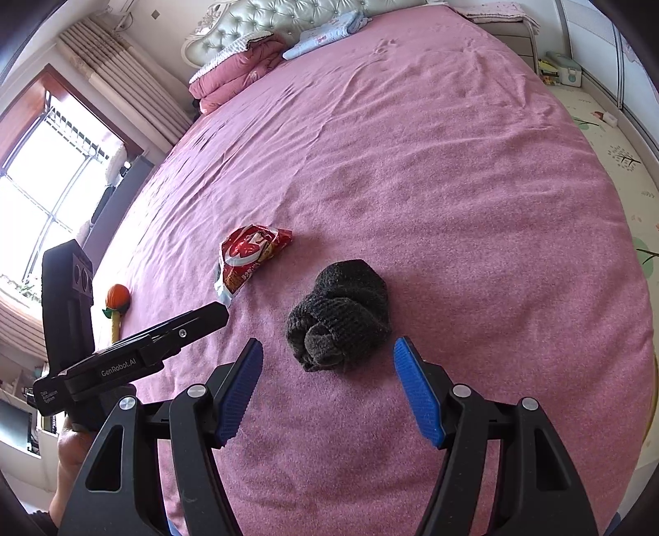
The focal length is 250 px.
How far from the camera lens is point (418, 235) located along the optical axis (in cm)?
18.2

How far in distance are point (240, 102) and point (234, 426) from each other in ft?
4.064

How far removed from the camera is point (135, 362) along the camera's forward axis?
0.343ft

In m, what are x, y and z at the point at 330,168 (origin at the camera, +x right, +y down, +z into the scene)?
(0.004, -0.126, 0.274)

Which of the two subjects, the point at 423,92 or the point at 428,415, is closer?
the point at 428,415

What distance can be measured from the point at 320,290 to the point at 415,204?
0.369 feet

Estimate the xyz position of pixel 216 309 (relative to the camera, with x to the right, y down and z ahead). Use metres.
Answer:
(-0.076, 0.022, 0.160)

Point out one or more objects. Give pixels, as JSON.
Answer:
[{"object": "barred window", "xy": [45, 173]}]

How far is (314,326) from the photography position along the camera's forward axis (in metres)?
0.143

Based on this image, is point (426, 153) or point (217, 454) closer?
point (217, 454)

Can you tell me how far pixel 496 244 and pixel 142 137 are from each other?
2526mm

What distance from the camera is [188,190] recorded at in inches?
21.64

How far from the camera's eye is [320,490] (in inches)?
4.83

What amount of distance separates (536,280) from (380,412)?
0.132 metres

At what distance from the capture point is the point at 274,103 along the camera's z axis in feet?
1.859

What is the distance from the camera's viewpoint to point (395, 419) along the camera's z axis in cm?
13.0

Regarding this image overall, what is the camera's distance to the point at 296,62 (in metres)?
0.888

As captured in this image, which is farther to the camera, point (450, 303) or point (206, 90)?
point (206, 90)
